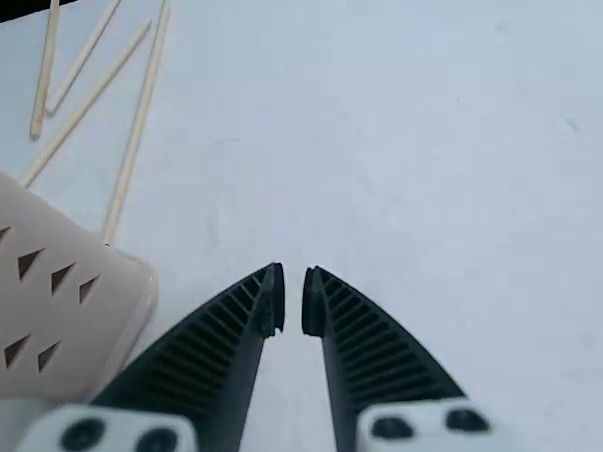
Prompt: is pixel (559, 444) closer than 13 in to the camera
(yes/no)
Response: Yes

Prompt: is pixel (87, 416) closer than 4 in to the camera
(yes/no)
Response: Yes

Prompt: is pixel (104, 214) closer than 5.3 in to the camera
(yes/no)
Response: No

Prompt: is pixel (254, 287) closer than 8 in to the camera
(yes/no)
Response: Yes

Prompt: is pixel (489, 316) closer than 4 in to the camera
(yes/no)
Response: No

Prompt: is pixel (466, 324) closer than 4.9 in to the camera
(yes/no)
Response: No

